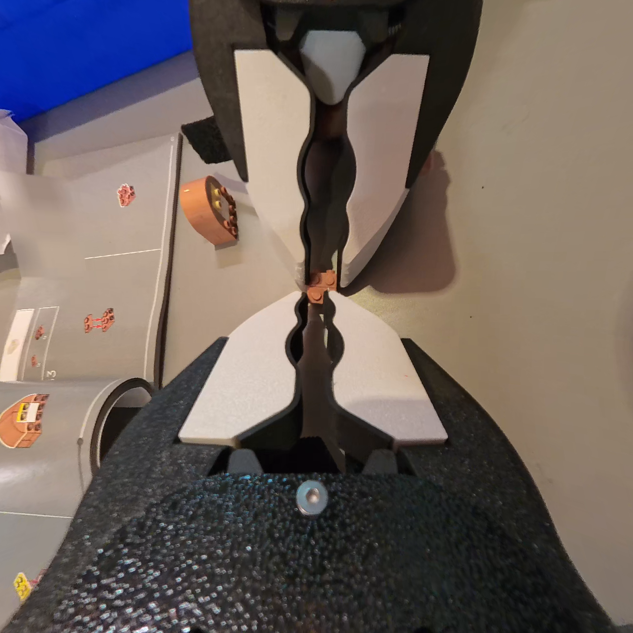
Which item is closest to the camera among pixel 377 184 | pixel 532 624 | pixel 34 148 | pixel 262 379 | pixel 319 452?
pixel 532 624

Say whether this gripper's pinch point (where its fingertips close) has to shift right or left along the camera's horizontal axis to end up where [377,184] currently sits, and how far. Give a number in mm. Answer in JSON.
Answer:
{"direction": "right", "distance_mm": 26}

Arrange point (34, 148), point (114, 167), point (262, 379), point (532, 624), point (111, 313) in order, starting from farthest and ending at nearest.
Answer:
point (34, 148) → point (114, 167) → point (111, 313) → point (262, 379) → point (532, 624)

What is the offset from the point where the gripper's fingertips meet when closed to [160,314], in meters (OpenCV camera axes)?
(-0.098, 0.009, 0.026)

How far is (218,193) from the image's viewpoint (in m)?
0.159

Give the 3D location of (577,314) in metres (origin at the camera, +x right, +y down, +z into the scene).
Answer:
(0.126, -0.001, 0.128)

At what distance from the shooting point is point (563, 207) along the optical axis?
5.47 inches

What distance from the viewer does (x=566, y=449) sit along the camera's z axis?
0.119 m

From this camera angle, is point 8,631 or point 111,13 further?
point 111,13

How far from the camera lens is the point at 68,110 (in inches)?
9.16

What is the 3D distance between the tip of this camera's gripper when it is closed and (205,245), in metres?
0.090

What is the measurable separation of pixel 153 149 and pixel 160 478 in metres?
0.235

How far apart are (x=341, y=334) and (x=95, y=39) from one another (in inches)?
11.46

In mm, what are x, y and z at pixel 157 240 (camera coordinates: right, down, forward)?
(-110, -52, 184)

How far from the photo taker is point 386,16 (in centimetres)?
8.4

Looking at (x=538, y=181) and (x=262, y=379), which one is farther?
(x=538, y=181)

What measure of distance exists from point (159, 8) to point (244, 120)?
18.8 cm

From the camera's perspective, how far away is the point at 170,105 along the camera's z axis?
0.689 feet

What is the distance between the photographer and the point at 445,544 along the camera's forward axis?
43mm

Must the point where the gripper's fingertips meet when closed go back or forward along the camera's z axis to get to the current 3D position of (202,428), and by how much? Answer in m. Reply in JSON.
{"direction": "back", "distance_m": 0.078}

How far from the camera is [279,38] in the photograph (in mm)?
88

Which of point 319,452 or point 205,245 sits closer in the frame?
point 319,452

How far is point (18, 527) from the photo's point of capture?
0.447ft

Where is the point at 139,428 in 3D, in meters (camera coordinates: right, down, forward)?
(-0.043, 0.027, 0.065)

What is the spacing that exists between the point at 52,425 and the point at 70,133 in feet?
0.804

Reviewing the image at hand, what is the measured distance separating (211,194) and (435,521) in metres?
0.173

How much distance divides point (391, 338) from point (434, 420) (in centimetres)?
3.3
